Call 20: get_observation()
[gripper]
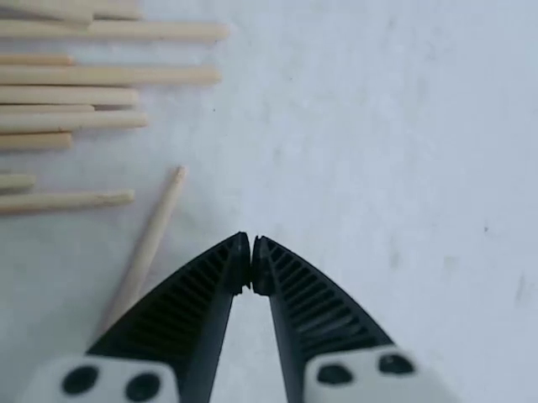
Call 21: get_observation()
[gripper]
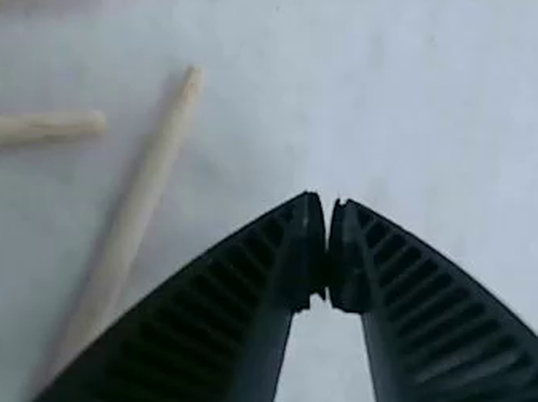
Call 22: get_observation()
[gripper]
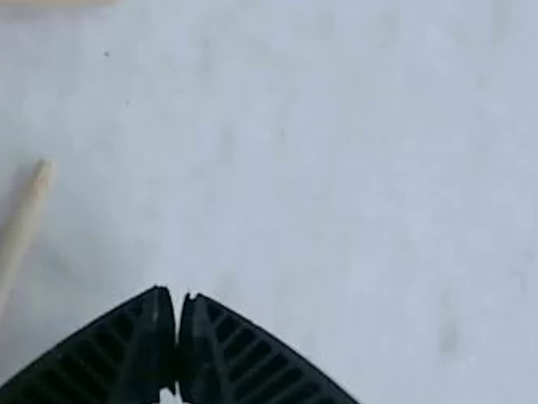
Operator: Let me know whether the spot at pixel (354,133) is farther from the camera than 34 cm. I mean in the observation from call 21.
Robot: no
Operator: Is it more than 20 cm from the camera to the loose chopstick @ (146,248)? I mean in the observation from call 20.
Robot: no
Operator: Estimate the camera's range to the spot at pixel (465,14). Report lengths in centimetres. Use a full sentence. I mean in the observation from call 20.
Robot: The camera is separated from the spot at pixel (465,14) by 21.4 cm.
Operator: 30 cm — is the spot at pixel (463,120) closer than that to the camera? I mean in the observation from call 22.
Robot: yes
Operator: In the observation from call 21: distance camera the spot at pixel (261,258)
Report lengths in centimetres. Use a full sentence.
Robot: Relative to the camera, the spot at pixel (261,258) sits at a depth of 12.4 cm.
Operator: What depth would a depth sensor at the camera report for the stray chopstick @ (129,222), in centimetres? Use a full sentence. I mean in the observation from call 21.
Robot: The camera's distance to the stray chopstick @ (129,222) comes out to 15.1 cm.
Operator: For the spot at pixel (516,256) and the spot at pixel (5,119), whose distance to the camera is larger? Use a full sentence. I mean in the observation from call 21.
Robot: In terms of distance to the camera, between the spot at pixel (516,256) and the spot at pixel (5,119) the larger belongs to the spot at pixel (516,256).
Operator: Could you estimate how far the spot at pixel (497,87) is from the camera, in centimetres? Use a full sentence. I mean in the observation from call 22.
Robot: The distance from the camera to the spot at pixel (497,87) is 20.5 cm.
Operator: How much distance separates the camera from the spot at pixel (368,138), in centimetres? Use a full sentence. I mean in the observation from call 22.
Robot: The photo places the spot at pixel (368,138) at a depth of 18.6 cm.
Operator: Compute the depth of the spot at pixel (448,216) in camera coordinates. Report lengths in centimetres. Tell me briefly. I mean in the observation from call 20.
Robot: The depth of the spot at pixel (448,216) is 20.6 cm.
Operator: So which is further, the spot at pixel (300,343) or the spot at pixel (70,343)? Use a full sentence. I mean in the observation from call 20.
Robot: From the camera's viewpoint, the farther of the spot at pixel (300,343) and the spot at pixel (70,343) is the spot at pixel (70,343).
